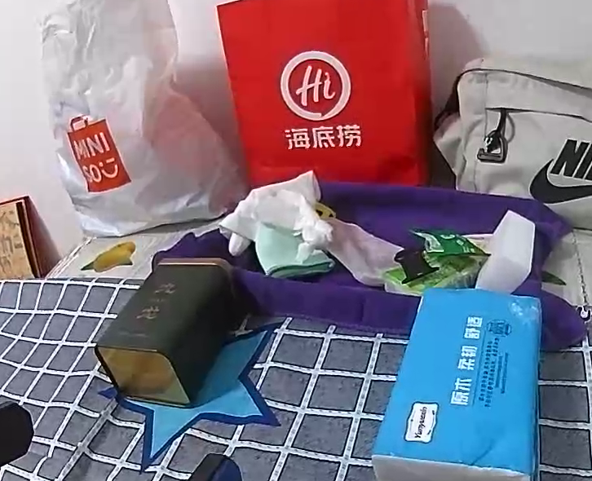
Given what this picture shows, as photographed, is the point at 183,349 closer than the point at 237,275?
Yes

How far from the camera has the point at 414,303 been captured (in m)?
0.386

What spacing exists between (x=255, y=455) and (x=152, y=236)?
410mm

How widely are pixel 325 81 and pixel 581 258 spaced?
346mm

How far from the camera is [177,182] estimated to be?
2.067 feet

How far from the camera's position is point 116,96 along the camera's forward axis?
0.564m

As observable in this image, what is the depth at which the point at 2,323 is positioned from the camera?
0.562m

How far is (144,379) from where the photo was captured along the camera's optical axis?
386 millimetres

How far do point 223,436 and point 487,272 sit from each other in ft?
0.824

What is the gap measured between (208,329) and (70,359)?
17.5cm

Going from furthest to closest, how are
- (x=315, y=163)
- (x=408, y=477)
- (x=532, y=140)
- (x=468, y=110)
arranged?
(x=315, y=163), (x=468, y=110), (x=532, y=140), (x=408, y=477)

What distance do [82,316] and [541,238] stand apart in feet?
1.593

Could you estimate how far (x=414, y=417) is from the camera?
260 millimetres

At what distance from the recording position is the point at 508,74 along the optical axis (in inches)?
20.17

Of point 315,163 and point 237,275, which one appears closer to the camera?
point 237,275

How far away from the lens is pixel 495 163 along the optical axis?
521 mm

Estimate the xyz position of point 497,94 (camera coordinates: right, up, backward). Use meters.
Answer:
(0.217, 0.174, -0.523)

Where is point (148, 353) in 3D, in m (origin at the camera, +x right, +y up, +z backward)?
(-0.115, -0.080, -0.363)

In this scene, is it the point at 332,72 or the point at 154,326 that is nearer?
the point at 154,326

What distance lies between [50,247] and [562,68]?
3.239ft

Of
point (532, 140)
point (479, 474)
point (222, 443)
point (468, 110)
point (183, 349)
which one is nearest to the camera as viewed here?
point (479, 474)

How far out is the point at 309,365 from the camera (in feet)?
1.308

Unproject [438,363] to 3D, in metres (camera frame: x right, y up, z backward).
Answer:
(0.087, -0.075, -0.292)
